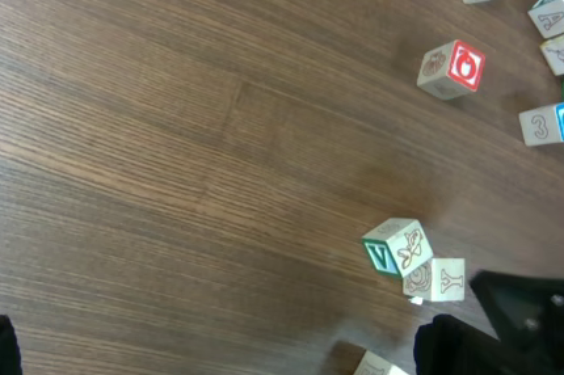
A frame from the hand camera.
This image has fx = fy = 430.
Along the approach direction, how far must the gripper still advance to reach the green-faced cube located at 396,244 (cm)? Number only.
=> 16.7
How much do the fingers need to go left or right to get in line with the green-faced cube located at 396,244 (cm)?
=> right 11.6
